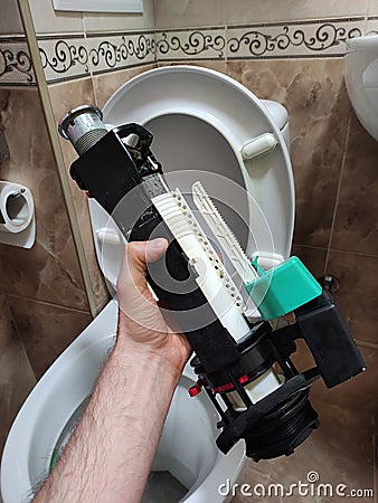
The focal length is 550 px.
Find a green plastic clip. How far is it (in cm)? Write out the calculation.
Position in the image: (282, 288)
Opposite edges: (251, 297), (314, 278)
Size in pixels = sqrt((314 - 251)**2 + (297 - 278)**2) = 66 px
Physical size ~ 6.6 cm
Depth = focal length * physical size / size in pixels = 550 * 6.6 / 66 = 55.0 cm
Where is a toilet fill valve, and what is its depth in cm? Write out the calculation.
Position in the image: (214, 293)
Opposite edges: (79, 108), (318, 424)
Size in pixels = sqrt((318 - 79)**2 + (424 - 108)**2) = 396 px
Physical size ~ 39.4 cm
Depth = focal length * physical size / size in pixels = 550 * 39.4 / 396 = 54.7 cm
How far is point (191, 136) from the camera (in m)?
0.72
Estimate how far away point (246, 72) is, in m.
0.78
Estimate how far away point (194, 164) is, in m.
0.74
